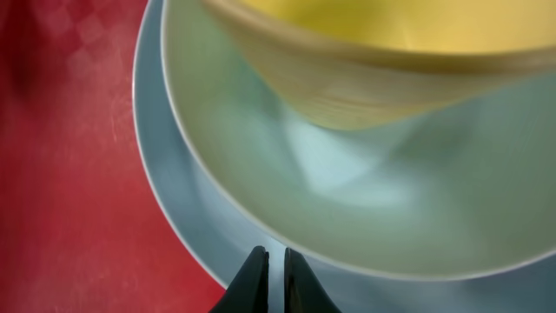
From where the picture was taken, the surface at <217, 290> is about 118 millimetres away.
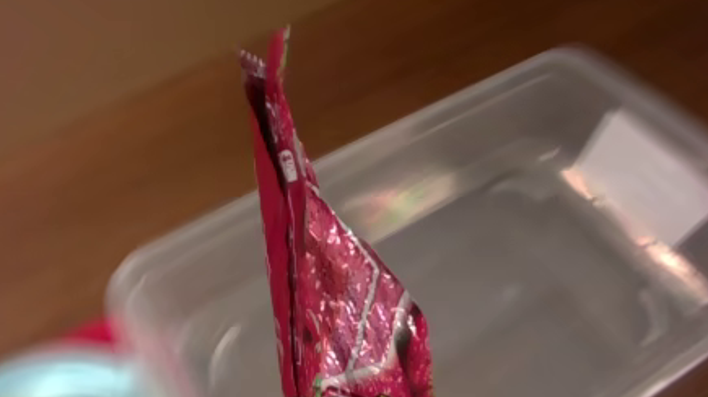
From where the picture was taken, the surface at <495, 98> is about 343 millimetres away.
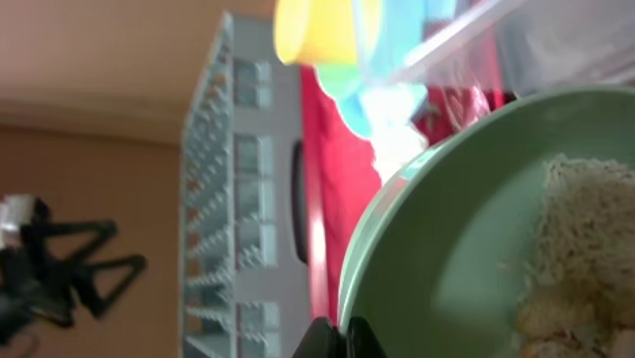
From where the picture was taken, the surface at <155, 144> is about 1215 millimetres away.
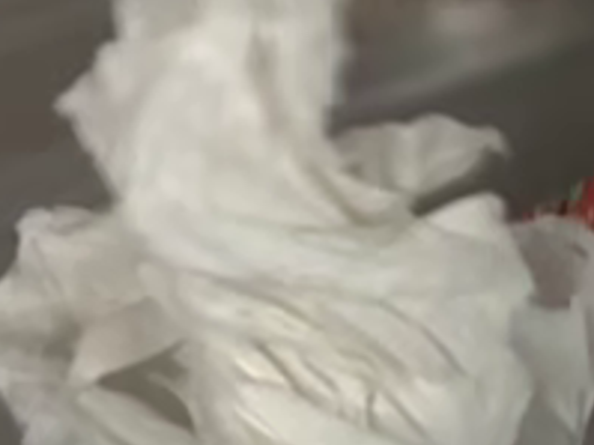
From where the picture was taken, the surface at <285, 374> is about 78 millimetres away.
